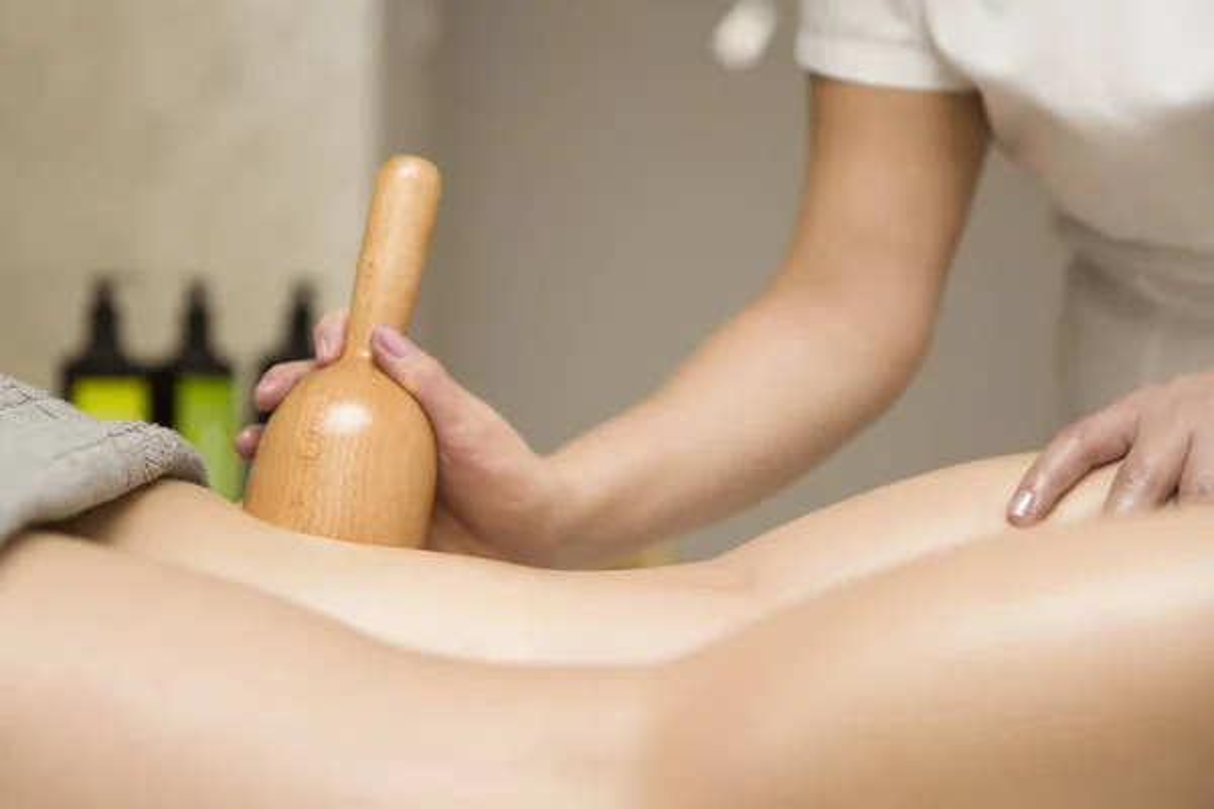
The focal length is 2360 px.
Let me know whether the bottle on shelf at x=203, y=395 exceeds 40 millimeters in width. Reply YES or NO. YES
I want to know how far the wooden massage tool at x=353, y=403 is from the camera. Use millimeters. It's 1174 millimeters away.
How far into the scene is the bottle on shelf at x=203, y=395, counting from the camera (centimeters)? Roughly 207.2 centimeters from the viewpoint.
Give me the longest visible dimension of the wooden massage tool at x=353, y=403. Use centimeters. 19.2 centimeters.
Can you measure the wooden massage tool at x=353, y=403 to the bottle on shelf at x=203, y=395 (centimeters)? They're about 92.7 centimeters apart.
